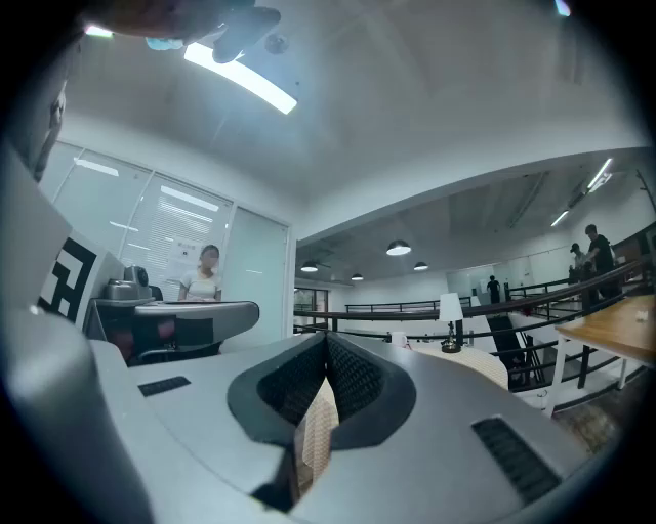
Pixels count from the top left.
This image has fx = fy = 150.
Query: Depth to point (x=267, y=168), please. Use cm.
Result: Approximately 218 centimetres
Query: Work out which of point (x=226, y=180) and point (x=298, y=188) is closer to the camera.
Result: Point (x=226, y=180)
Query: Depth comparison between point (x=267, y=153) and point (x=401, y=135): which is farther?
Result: Point (x=267, y=153)
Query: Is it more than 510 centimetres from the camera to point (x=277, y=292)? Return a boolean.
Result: False
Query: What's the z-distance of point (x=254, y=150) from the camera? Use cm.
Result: Approximately 200 centimetres
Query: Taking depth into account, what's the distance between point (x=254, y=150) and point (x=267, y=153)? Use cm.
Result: Approximately 21 centimetres
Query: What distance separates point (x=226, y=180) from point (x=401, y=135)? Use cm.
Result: Approximately 238 centimetres
